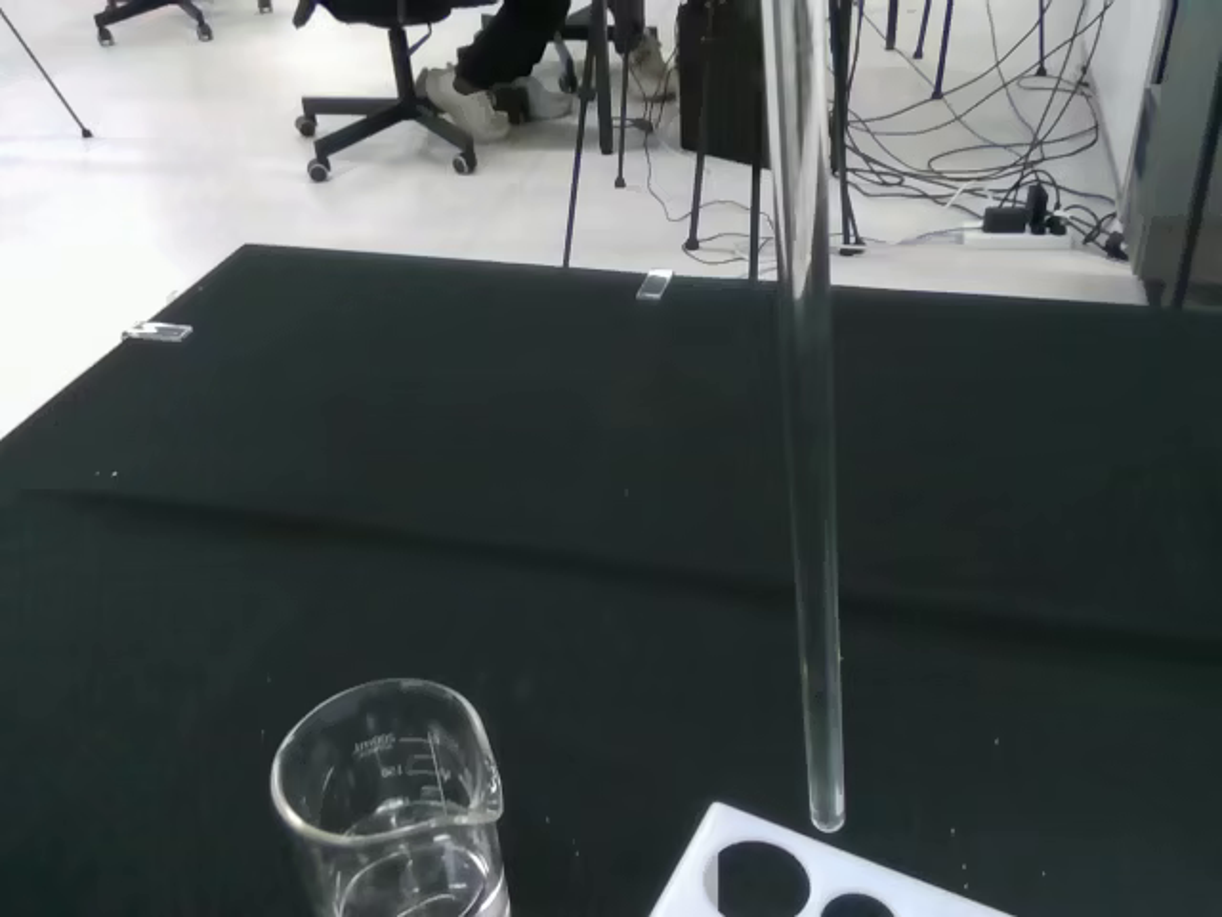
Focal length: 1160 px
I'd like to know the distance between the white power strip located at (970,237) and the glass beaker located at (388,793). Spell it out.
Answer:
two hundred forty centimetres
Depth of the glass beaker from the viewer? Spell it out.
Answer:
forty-two centimetres
